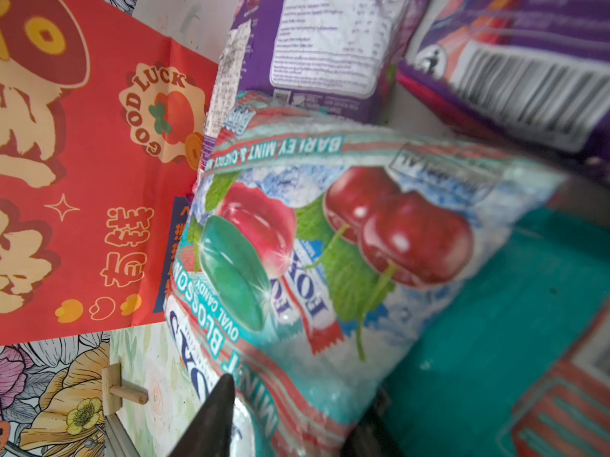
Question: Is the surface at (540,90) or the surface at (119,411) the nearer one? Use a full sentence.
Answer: Of the surface at (540,90) and the surface at (119,411), the one in front from the camera's view is the surface at (540,90).

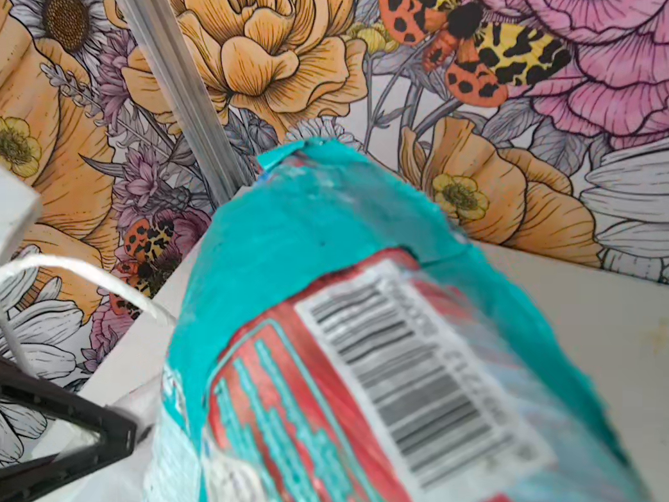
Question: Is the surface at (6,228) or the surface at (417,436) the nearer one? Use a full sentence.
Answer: Of the surface at (6,228) and the surface at (417,436), the one in front from the camera's view is the surface at (417,436).

